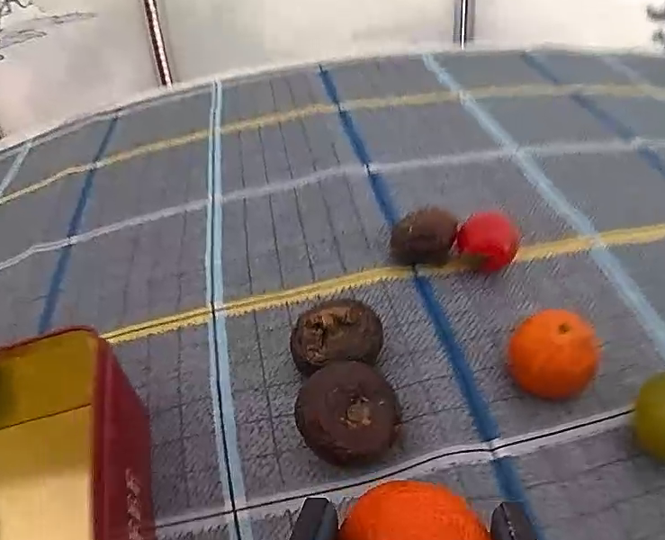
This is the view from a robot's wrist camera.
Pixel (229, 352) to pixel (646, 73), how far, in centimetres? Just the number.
52.8
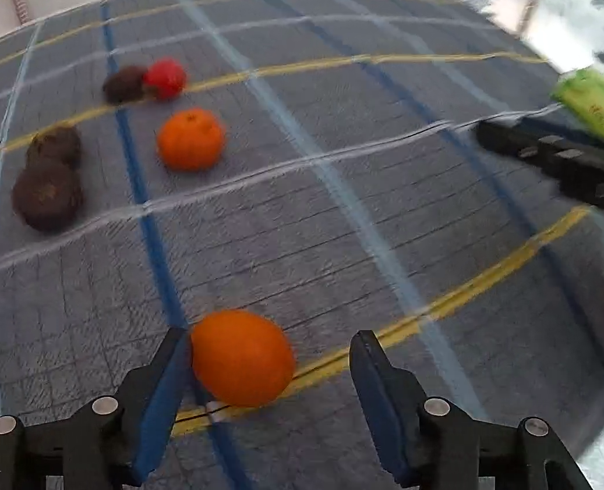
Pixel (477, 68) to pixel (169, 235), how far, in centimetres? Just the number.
37.4
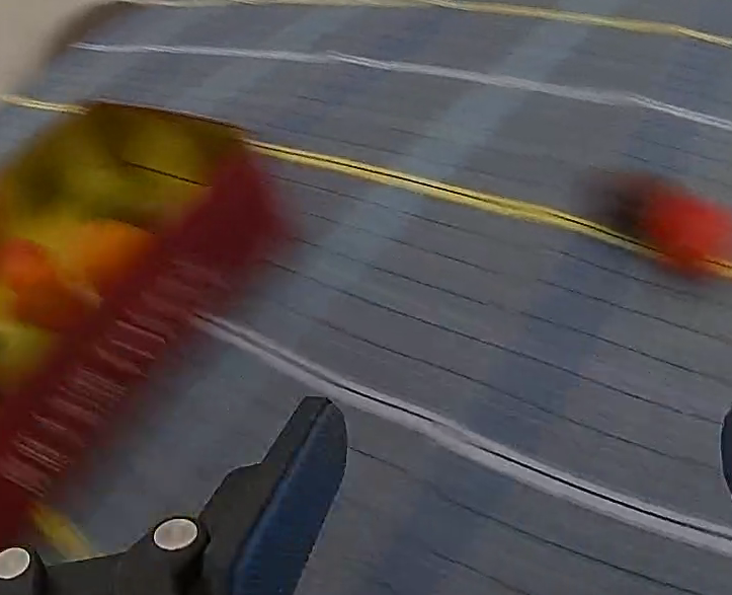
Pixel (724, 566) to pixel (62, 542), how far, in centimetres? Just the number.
22.5
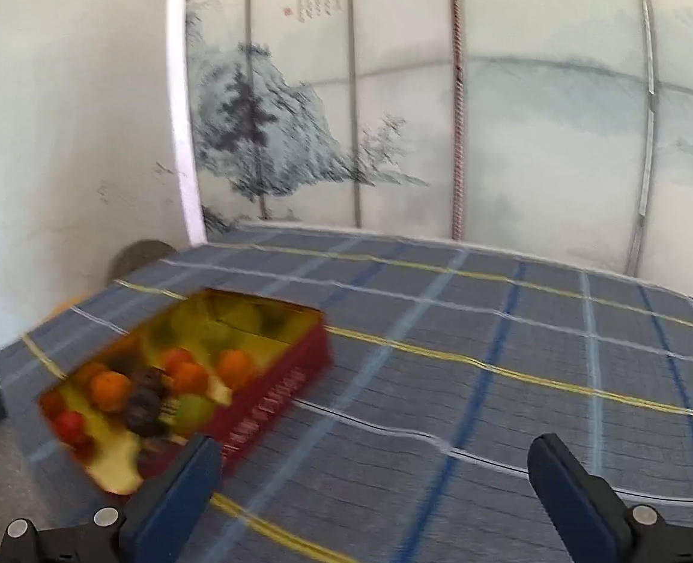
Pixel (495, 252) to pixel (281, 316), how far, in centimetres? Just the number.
41.4
